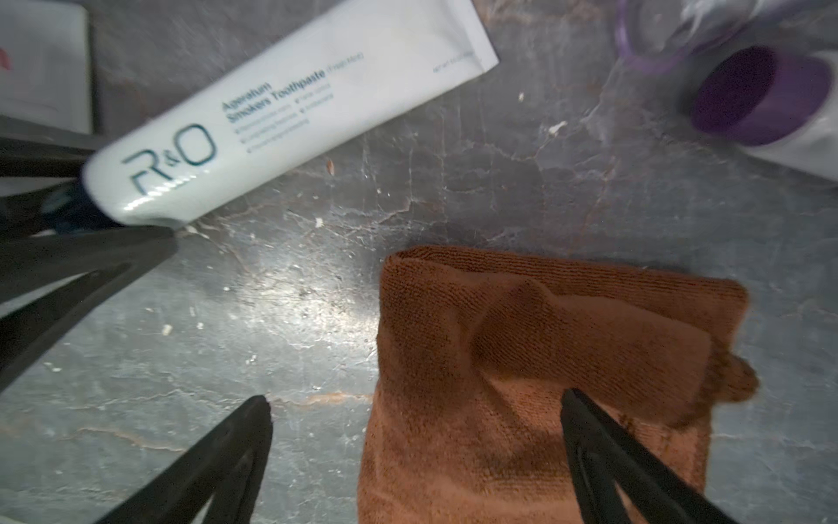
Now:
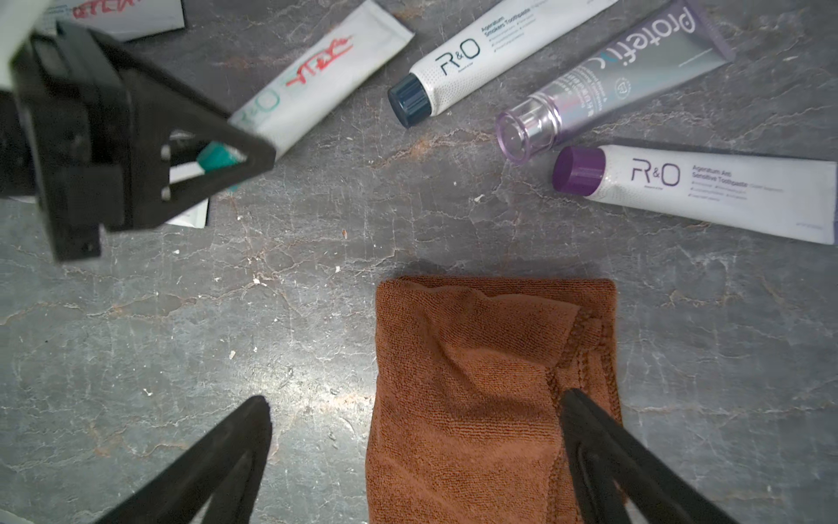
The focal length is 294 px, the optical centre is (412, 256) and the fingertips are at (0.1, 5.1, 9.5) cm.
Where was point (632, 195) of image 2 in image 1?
[829, 153]
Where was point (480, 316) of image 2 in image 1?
[550, 334]
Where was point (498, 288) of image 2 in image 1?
[569, 280]
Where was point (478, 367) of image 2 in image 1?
[526, 393]
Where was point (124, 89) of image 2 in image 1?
out of view
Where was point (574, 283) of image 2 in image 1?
[688, 284]
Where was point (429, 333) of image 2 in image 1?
[464, 347]
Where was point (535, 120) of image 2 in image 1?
out of view
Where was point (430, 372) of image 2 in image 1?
[463, 411]
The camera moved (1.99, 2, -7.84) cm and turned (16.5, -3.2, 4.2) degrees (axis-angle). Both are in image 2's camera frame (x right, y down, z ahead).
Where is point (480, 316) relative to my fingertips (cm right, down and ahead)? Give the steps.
Same point in image 1: (550, 334)
Lens distortion: small
With the camera's turn undone = (550, 334) rotated by (-16.5, 3.2, -4.2) degrees = (600, 426)
Shift in x = 600 − 480 = 120 px
Pixels from centre = 600 − 412 = 188 px
Depth = (focal length × move right − pixels from centre × move ahead) / shift = (294 × 1.99 − 188 × (-7.84)) / 120 = (585.06 − (-1473.92)) / 120 = 2058.98 / 120 = 17.2 cm
Right of the camera ≈ 4.0 cm
Down from the camera ≈ 3.3 cm
Offset = (right, down, depth) − fingertips = (4.0, 3.3, 17.2) − (0.1, 5.1, 9.5) = (3.9, -1.8, 7.7) cm
Between the fingers? no
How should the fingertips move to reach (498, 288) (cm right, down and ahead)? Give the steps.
Same point in image 1: (569, 280)
Lens distortion: small
With the camera's turn undone = (569, 280) rotated by (-16.5, 3.2, -4.2) degrees = (607, 358)
Shift in x = 607 − 498 = 109 px
Pixels from centre = 607 − 412 = 195 px
Depth = (focal length × move right − pixels from centre × move ahead) / shift = (294 × 1.99 − 195 × (-7.84)) / 109 = (585.06 − (-1528.8)) / 109 = 2113.86 / 109 = 19.4 cm
Right of the camera = (x − centre x) × depth / focal length = (498 − 412) × 19.4 / 294 = 5.7 cm
Down from the camera = (y − centre y) × depth / focal length = (288 − 256) × 19.4 / 294 = 2.1 cm
Offset = (right, down, depth) − fingertips = (5.7, 2.1, 19.4) − (0.1, 5.1, 9.5) = (5.6, -3.0, 9.9) cm
Between the fingers? no
